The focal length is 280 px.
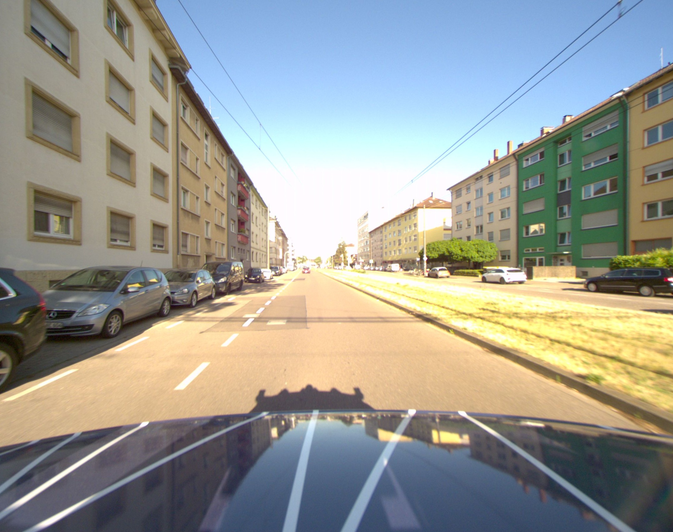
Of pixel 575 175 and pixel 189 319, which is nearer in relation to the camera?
pixel 189 319

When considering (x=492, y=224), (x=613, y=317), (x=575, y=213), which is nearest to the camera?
(x=613, y=317)

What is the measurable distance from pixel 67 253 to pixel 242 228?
27.2 metres

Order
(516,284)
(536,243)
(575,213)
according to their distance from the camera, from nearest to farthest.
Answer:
(516,284), (575,213), (536,243)

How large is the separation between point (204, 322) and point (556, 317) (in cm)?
977

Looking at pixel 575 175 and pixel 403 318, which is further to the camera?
pixel 575 175

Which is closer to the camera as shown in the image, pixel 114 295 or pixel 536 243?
pixel 114 295

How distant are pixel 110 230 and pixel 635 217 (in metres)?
36.4

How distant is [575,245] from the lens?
29943mm

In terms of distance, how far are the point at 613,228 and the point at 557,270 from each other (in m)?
5.21

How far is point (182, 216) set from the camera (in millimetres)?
18904

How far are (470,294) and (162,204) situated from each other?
56.4 feet

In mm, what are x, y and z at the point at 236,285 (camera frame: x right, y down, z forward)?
(-6155, 1194, 16777)

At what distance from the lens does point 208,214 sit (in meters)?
24.1

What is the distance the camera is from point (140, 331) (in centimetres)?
728

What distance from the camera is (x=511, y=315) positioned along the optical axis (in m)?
8.17

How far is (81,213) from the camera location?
10088 millimetres

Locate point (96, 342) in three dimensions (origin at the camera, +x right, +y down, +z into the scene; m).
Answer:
(-5.16, 1.64, 5.70)

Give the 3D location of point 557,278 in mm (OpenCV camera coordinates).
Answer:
(20365, 1239, 28192)

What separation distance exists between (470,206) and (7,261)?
52855mm

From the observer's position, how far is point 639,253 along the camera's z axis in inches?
974

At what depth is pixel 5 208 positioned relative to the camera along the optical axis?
289 inches

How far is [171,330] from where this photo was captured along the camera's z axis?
7478 millimetres
